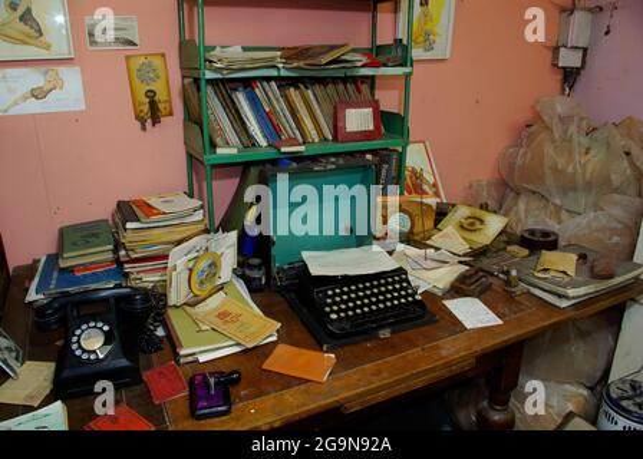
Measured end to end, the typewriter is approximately 0.31 metres.
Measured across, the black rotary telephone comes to 0.22 metres.
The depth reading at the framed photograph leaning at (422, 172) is 2.20 metres.
